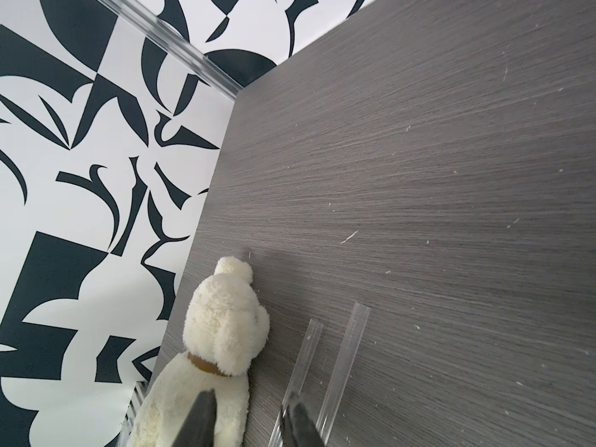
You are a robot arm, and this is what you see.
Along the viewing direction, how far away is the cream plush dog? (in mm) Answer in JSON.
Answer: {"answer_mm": 310}
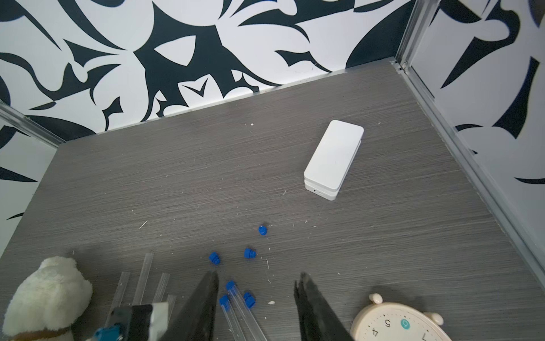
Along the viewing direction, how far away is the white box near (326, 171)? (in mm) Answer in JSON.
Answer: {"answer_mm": 355}
